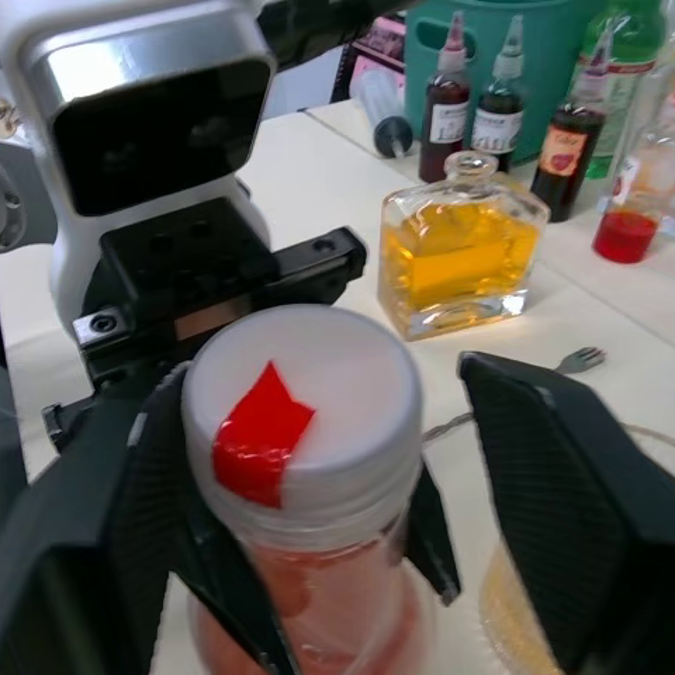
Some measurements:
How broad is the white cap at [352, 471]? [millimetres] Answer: 38 mm
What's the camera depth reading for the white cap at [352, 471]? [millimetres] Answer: 80 mm
